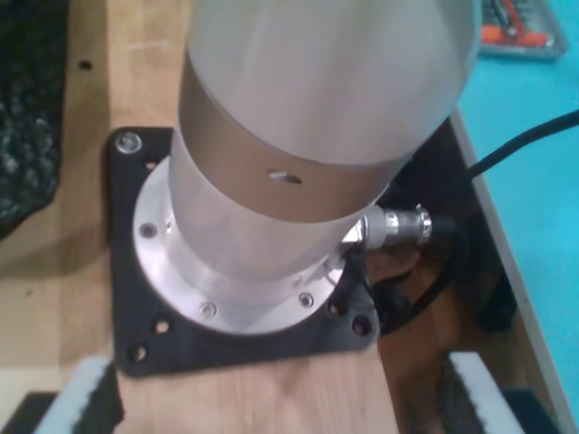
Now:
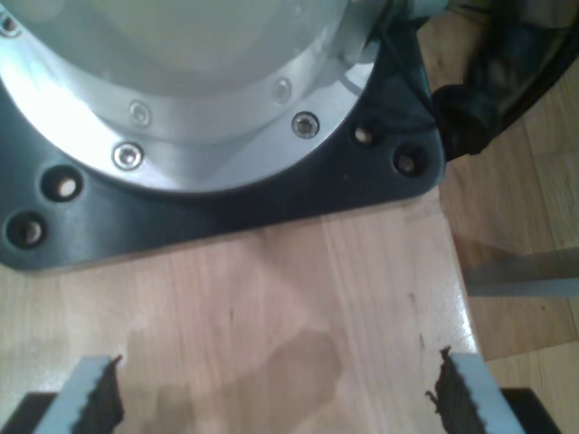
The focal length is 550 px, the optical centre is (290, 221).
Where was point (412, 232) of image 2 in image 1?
[363, 370]
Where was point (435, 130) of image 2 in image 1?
[374, 310]
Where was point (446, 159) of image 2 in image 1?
[381, 328]
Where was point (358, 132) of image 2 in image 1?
[332, 307]
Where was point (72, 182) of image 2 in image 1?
[166, 323]
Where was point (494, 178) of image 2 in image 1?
[408, 364]
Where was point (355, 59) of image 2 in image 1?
[333, 266]
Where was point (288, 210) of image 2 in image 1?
[291, 350]
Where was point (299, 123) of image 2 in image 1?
[303, 298]
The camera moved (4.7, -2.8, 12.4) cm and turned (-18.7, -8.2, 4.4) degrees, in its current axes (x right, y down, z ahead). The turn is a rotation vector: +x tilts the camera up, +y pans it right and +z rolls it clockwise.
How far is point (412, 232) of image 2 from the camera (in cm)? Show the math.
Match in image 1: (363, 370)
Lens distortion: small
With the camera's turn undone = (363, 370) rotated by (18.7, 8.2, -4.4) degrees = (447, 179)
Disparity in y = 179 − 232 = -53 px
Pixels from centre = 179 − 221 = -42 px
Depth = (focal length × move down − pixels from centre × move ahead) / disparity = (550 × (-2.8) − (-42) × 12.4) / (-53) = (-1540 − (-520.8)) / (-53) = -1019.2 / (-53) = 19.2 cm
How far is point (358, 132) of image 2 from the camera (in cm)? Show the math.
Match in image 1: (332, 307)
Lens distortion: small
With the camera's turn undone = (332, 307) rotated by (18.7, 8.2, -4.4) degrees = (413, 119)
Disparity in x = 413 − 358 = 55 px
Pixels from centre = 413 − 290 = 123 px
Depth = (focal length × move right − pixels from centre × move ahead) / disparity = (550 × 4.7 − 123 × 12.4) / 55 = (2585 − 1525.2) / 55 = 1059.8 / 55 = 19.3 cm
